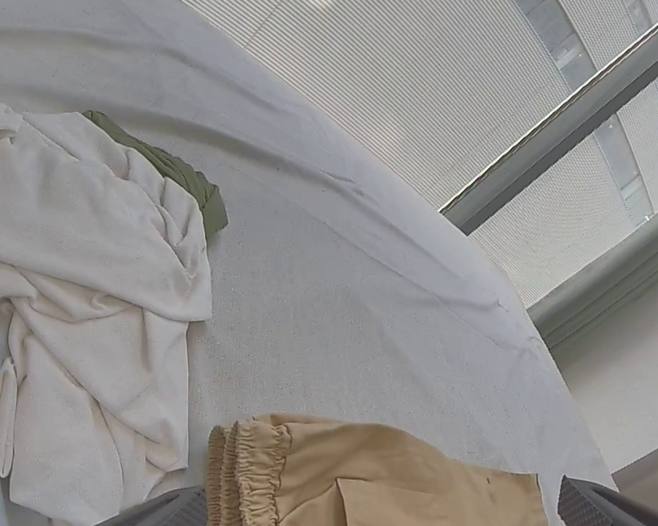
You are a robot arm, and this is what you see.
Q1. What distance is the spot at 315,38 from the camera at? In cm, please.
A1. That's 108.7 cm.

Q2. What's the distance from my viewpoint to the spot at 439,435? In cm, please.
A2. About 39.6 cm from the camera.

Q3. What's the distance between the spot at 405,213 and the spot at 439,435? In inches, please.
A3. About 25.6 in.

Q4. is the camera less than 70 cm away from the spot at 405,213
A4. no

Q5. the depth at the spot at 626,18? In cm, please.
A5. Looks like 101.9 cm.

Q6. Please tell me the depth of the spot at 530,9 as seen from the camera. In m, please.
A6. It's roughly 1.040 m from the lens.

